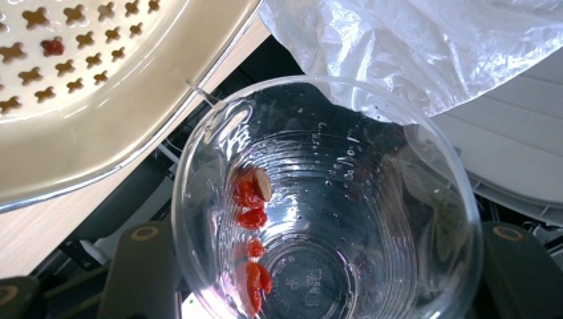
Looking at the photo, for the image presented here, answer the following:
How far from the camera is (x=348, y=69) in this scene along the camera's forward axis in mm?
195

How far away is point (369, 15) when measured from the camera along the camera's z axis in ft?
0.495

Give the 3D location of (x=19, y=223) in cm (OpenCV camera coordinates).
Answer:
(-27.7, 6.8, 30.3)

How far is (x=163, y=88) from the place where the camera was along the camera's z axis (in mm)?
139

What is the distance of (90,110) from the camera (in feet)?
0.420

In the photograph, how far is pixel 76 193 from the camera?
0.355m

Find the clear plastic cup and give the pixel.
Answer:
[325,200]

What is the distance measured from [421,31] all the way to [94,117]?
160 millimetres

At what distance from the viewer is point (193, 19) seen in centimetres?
13.2

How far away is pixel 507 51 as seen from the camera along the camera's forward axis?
0.422 ft

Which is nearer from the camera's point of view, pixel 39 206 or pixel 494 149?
pixel 494 149

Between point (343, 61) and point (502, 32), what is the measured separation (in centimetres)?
8.7

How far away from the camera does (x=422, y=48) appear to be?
5.97 inches

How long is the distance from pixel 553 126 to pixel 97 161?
32.7 centimetres

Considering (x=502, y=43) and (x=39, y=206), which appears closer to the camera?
(x=502, y=43)

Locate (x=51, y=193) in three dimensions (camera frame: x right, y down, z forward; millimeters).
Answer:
(-84, 12, 105)

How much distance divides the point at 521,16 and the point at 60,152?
0.196 meters

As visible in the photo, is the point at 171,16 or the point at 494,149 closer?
the point at 171,16
